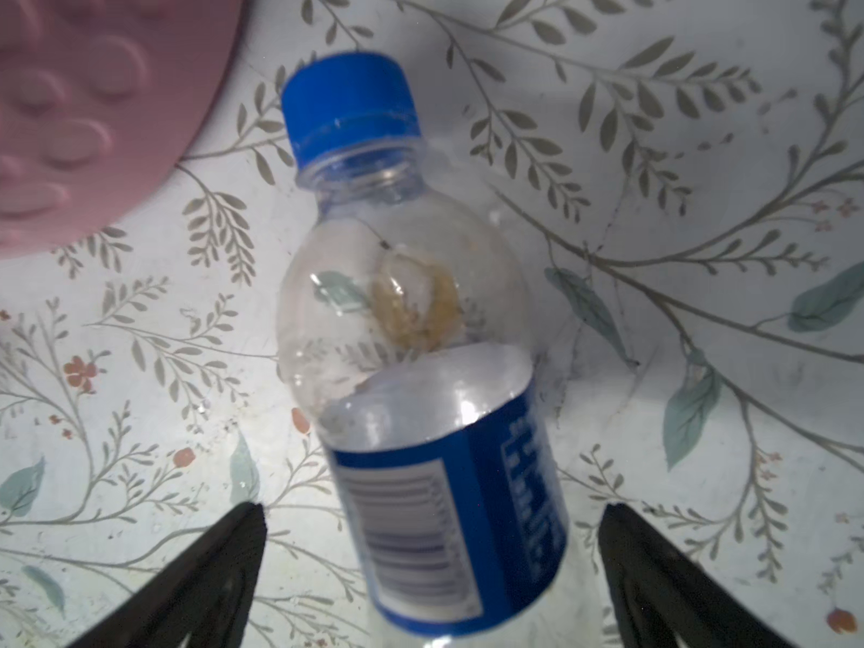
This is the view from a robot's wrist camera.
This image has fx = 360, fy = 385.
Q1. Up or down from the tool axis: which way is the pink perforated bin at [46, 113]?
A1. up

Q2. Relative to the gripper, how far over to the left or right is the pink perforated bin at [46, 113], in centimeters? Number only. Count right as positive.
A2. -7.4

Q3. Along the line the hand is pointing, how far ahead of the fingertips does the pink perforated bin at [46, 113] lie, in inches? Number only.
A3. 0.7

